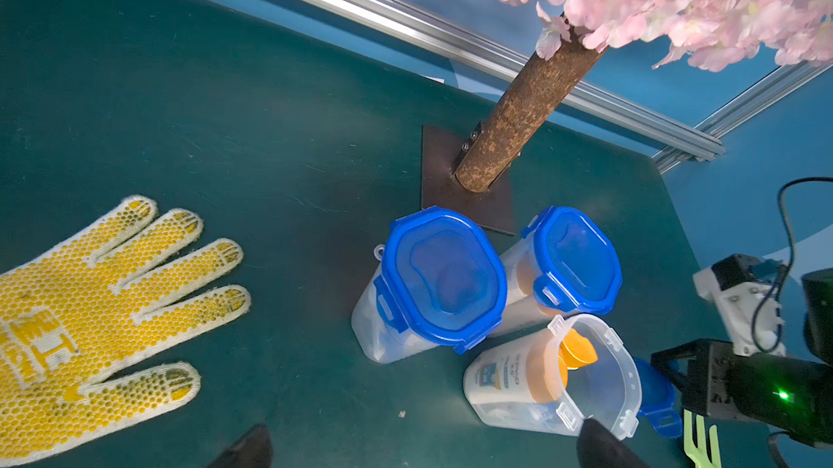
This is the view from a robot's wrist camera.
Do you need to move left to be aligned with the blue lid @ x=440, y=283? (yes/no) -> No.
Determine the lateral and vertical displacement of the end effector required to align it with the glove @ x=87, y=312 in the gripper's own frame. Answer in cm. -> The gripper should go 24.5 cm to the left and 4.7 cm down.
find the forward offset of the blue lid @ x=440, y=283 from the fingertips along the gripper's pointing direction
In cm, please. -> 10.4 cm or so.
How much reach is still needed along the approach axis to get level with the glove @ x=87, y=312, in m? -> Approx. 0.120 m.
